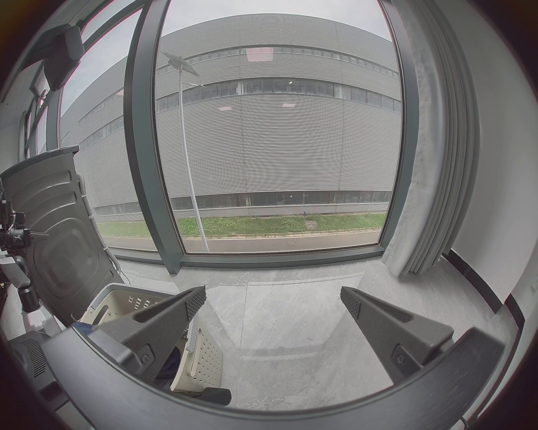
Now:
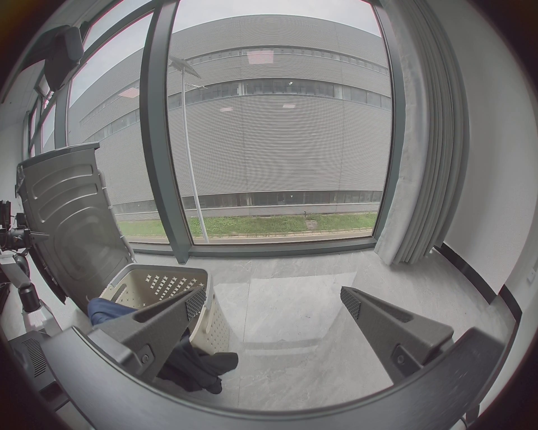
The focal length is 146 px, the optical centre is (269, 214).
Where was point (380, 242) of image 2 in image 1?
[388, 251]
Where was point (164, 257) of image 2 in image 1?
[155, 267]
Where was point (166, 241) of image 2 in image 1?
[157, 250]
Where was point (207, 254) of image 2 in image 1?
[200, 264]
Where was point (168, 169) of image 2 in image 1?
[155, 173]
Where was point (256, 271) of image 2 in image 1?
[253, 285]
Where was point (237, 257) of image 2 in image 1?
[233, 268]
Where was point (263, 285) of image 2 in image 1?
[261, 302]
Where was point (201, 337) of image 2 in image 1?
[186, 379]
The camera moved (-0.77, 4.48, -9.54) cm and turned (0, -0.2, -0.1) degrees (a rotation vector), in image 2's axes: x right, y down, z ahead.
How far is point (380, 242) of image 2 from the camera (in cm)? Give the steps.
Same point in image 1: (388, 251)
Lens distortion: too large to triangulate
Depth ~ 82.3 cm
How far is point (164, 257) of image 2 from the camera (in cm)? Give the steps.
Same point in image 1: (155, 267)
Lens distortion: too large to triangulate
Depth ~ 94.7 cm
